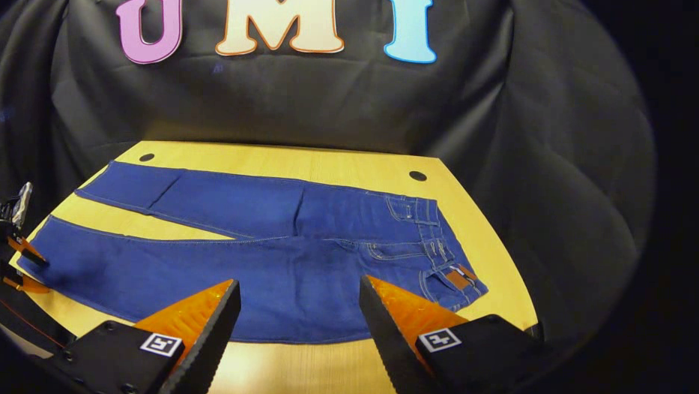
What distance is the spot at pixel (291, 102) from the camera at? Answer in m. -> 0.605 meters
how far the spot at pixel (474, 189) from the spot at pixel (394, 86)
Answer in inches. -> 20.3 inches
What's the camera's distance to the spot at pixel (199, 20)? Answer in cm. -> 38.1 centimeters
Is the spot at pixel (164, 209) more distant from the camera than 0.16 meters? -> yes
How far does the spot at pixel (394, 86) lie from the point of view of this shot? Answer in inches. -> 24.3 inches
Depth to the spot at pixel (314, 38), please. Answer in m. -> 0.497 meters
